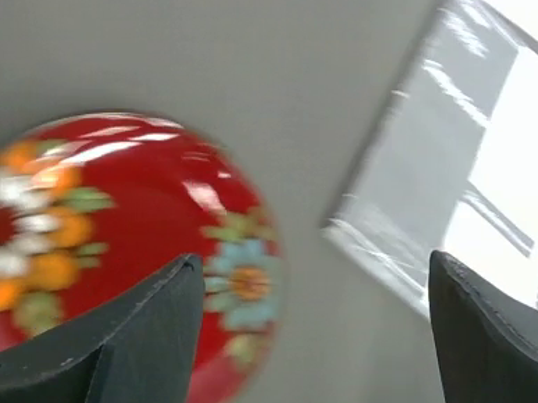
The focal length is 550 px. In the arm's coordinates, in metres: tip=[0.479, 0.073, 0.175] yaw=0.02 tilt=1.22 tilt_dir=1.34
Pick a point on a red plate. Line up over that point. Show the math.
Red plate: at (88, 203)
Going straight down, the gripper lands at: (148, 303)
Offset right in the image ≈ -0.037 m
Offset up in the image ≈ 0.044 m
Image right, in the arm's axes = (cos(yaw), sin(yaw)) = (cos(0.02), sin(0.02)) = (1.000, 0.020)
Image up, in the arm's axes = (-sin(yaw), cos(yaw)) = (-0.020, 1.000)
Move = offset right × image right + offset up × image up = -0.037 × (1.000, 0.020) + 0.044 × (-0.020, 1.000) = (-0.038, 0.043) m
Goal = tip + move = (0.479, 0.073) + (-0.038, 0.043) = (0.441, 0.116) m
Length of the move = √((-0.038)² + 0.043²) = 0.057 m
Lined up before the move (within 0.02 m)? 0.057 ≥ 0.02, so no
